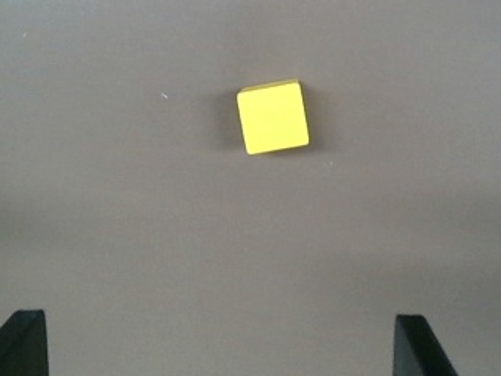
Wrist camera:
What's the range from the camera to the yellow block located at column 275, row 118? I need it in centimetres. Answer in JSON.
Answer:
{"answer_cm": 46.0}
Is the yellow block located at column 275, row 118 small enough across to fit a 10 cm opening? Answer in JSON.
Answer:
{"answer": true}
